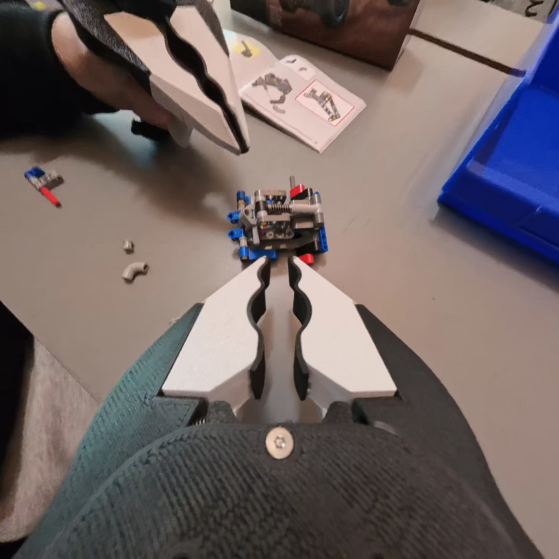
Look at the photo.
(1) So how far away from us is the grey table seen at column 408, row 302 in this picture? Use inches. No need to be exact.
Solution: Roughly 8 inches from the viewpoint.
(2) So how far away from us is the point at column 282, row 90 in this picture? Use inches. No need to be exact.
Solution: Roughly 11 inches from the viewpoint.
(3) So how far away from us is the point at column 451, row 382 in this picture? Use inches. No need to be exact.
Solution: Roughly 7 inches from the viewpoint.
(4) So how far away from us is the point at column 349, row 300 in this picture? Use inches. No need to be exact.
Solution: Roughly 4 inches from the viewpoint.
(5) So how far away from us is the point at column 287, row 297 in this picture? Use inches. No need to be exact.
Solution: Roughly 8 inches from the viewpoint.
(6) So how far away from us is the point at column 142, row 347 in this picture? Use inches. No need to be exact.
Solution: Roughly 7 inches from the viewpoint.
